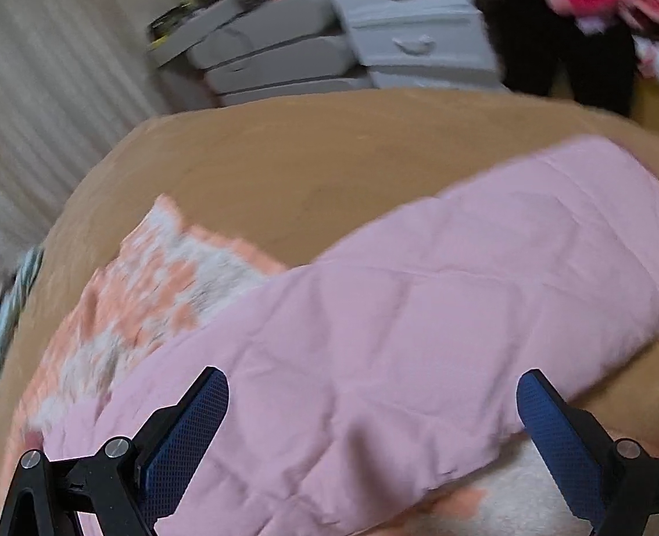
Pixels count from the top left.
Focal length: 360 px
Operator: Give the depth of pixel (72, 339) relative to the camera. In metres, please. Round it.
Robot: 0.37 m
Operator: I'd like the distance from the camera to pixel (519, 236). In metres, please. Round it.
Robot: 0.17 m
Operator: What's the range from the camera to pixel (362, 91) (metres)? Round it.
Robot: 0.39 m
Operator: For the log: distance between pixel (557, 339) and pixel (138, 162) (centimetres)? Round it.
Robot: 90 cm
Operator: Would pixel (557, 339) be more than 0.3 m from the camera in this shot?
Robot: no
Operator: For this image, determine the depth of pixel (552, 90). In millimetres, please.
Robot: 627 mm
